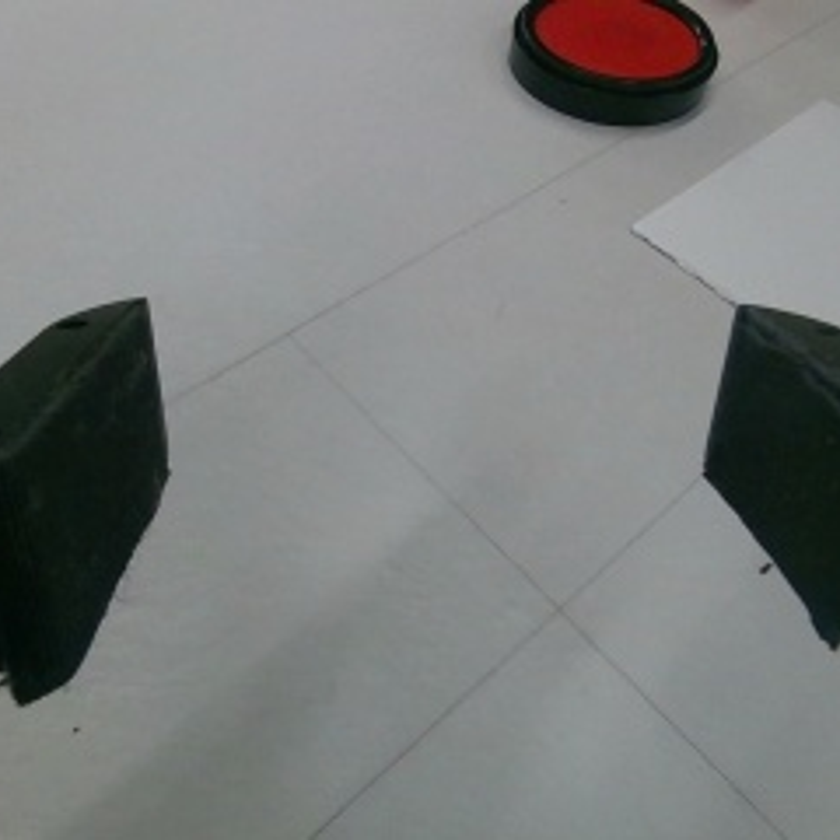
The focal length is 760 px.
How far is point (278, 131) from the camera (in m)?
0.236
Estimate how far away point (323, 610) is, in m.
0.151
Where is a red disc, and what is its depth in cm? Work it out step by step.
Position in the image: (621, 40)
Endpoints: (540, 40), (698, 40)
Size in the image = 698 - 540 = 158 px
True size: about 5.5 cm
Distance from the camera = focal length * true size / size in the image = 760 * 5.5 / 158 = 26.5 cm
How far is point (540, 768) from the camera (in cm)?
13.7
